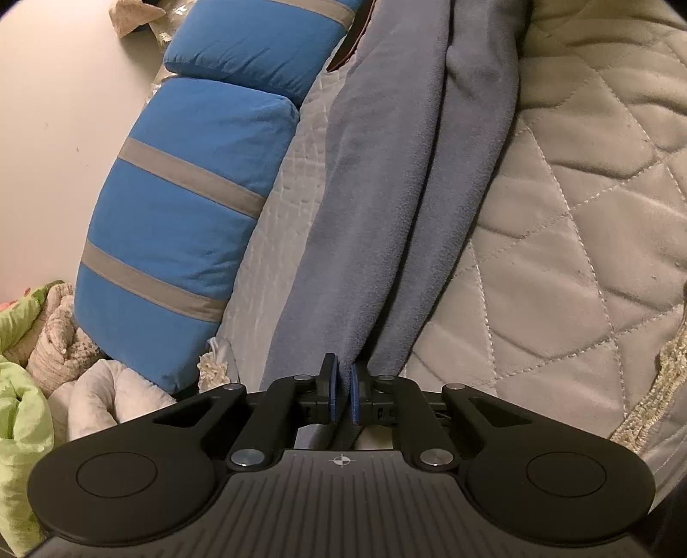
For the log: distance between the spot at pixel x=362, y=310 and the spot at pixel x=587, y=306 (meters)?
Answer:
0.104 meters.
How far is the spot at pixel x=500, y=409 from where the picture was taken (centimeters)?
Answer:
7.6 centimeters.
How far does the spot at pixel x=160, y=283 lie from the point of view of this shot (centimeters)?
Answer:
50.0 centimeters.
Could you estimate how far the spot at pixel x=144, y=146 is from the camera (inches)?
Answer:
18.2 inches.
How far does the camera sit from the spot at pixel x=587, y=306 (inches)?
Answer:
3.2 inches.
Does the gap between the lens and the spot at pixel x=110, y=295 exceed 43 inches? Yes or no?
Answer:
No.
